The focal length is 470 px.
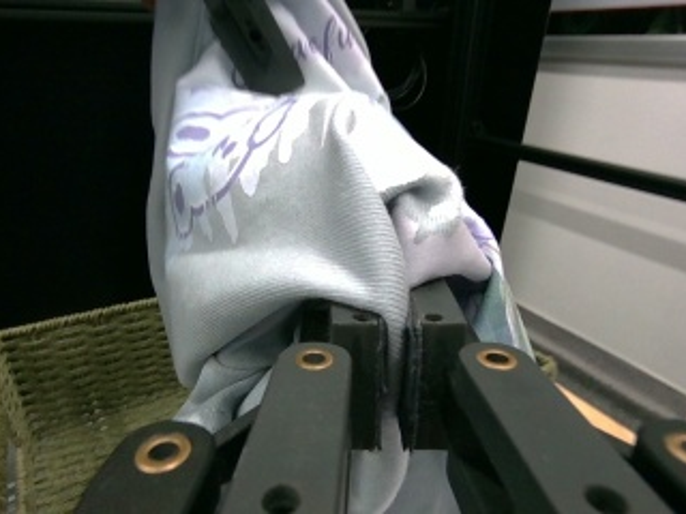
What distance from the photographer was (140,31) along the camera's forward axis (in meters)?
0.961

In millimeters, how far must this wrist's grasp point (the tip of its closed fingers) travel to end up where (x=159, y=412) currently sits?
410

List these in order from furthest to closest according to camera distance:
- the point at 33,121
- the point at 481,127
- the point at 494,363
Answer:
the point at 481,127 → the point at 33,121 → the point at 494,363

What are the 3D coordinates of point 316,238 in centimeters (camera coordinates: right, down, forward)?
(-0.5, -0.4, 9.4)

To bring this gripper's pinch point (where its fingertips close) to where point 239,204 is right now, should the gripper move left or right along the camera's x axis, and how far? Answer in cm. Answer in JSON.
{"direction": "left", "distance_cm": 3.2}

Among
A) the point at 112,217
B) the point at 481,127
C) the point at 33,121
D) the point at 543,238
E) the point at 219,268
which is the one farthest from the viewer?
the point at 543,238

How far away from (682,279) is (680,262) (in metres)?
0.048

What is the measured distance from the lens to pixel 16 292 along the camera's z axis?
1.053 meters

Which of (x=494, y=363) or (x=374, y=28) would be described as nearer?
(x=494, y=363)

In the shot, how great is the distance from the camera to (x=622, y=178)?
1055mm

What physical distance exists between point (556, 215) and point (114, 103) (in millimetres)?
1322

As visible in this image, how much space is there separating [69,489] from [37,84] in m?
0.841

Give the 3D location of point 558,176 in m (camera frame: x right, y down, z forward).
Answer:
(0.696, -0.260, 1.508)

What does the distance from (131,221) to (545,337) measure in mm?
1389

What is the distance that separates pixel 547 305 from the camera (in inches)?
63.95

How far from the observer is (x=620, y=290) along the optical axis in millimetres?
1415

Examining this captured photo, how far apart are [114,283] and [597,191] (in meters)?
1.397

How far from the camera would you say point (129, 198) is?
109.3 cm

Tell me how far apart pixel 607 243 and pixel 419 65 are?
2.584 ft

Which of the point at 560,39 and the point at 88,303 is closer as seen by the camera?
the point at 88,303

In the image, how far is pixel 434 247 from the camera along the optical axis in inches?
3.73

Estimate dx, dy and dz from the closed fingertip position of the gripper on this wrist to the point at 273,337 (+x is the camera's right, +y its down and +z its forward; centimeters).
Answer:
(-2.4, 1.3, 0.0)

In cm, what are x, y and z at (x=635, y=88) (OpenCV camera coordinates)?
(79.1, -45.5, 125.9)

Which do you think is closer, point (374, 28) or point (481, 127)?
point (374, 28)

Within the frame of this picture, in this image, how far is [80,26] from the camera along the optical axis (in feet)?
2.947

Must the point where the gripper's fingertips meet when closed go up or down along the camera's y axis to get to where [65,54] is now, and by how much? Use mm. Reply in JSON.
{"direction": "up", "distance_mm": 405}

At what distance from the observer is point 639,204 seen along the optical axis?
1328mm
